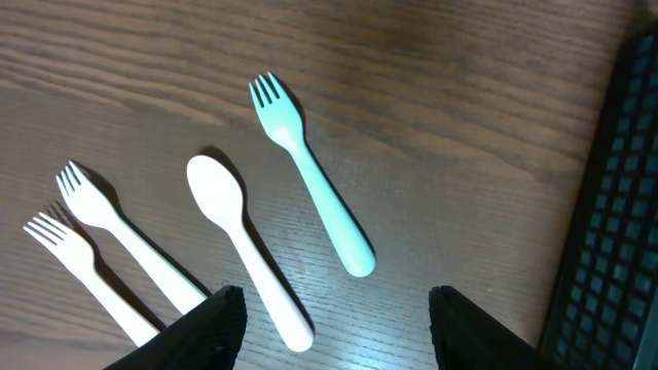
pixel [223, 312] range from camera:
8.5 centimeters
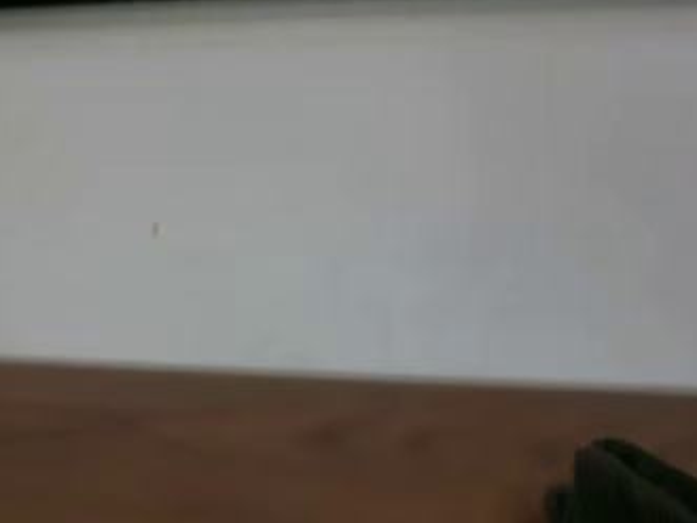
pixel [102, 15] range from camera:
56.9 centimeters
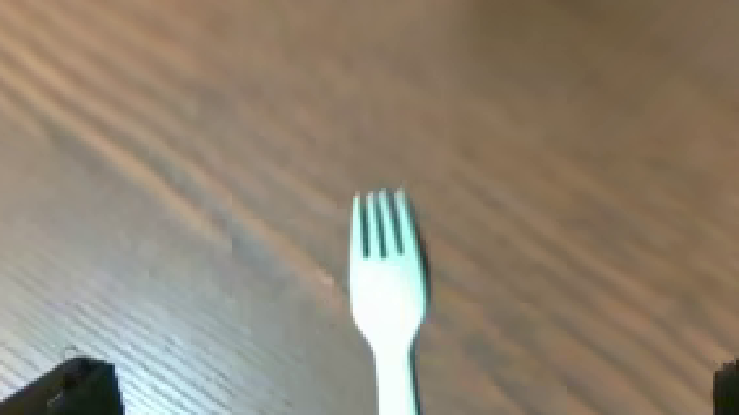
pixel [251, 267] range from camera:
31.2 centimeters
